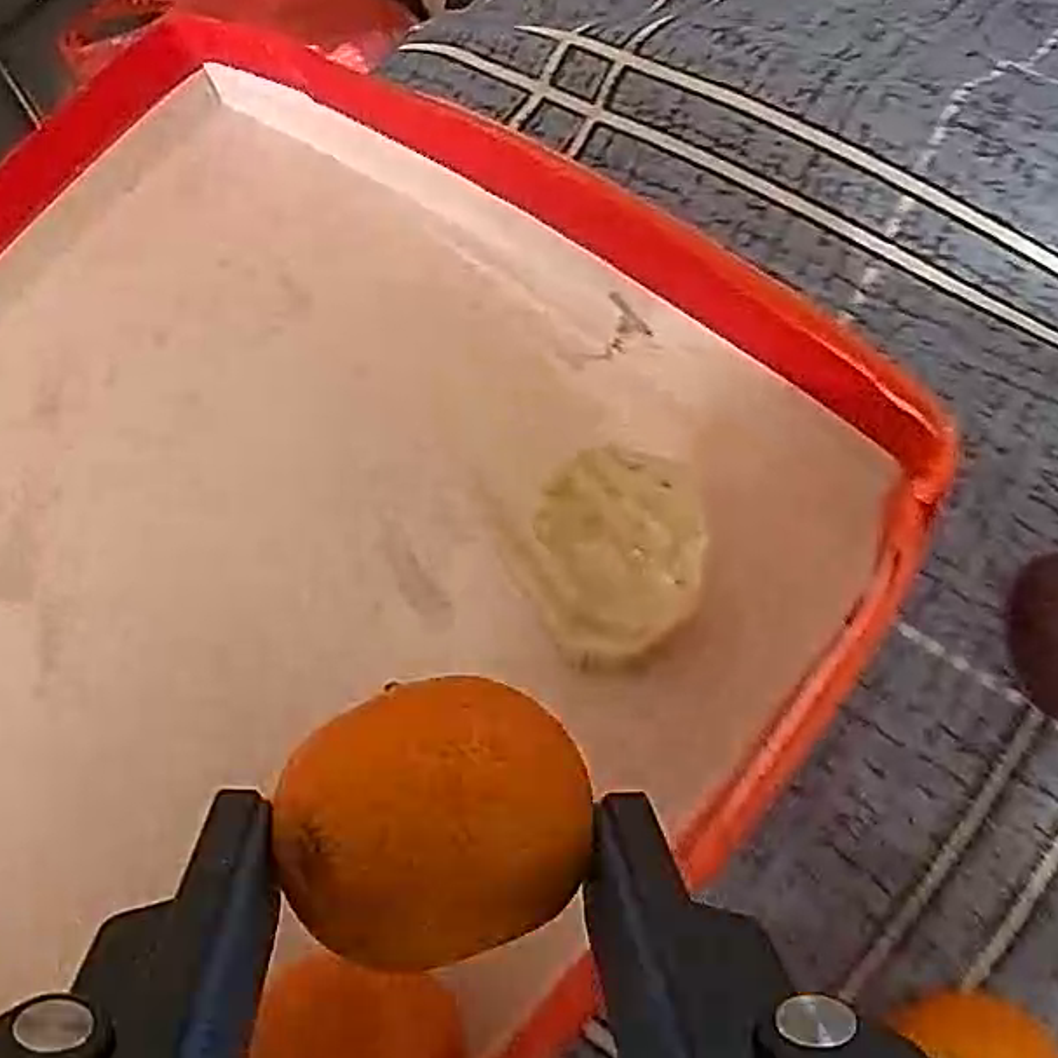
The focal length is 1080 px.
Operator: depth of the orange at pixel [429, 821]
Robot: 10.5 cm
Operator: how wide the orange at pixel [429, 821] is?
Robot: 3.4 cm
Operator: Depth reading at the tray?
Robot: 21.4 cm
